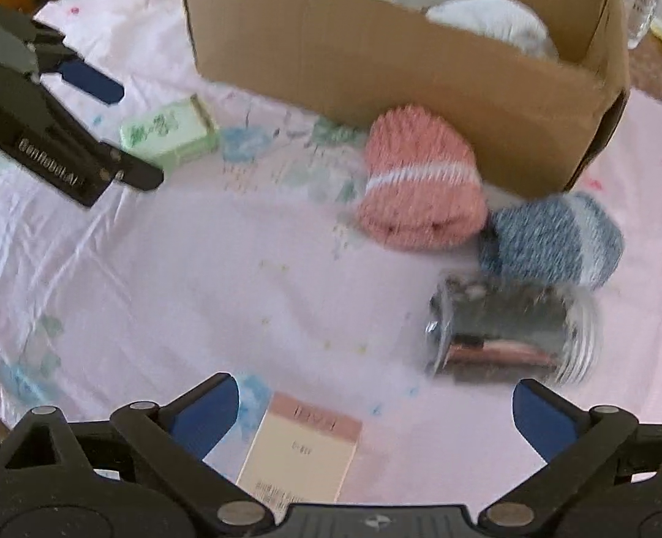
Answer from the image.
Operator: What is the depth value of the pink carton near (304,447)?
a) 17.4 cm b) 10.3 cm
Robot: a
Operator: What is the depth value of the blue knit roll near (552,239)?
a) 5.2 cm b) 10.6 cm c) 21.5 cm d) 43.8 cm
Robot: c
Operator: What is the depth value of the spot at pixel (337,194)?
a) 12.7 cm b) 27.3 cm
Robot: b
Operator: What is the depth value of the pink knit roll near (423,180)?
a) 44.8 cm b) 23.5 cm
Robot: b
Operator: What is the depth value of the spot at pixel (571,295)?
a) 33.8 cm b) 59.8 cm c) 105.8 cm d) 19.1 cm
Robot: d
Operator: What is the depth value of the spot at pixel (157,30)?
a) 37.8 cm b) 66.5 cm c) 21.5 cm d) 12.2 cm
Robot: a
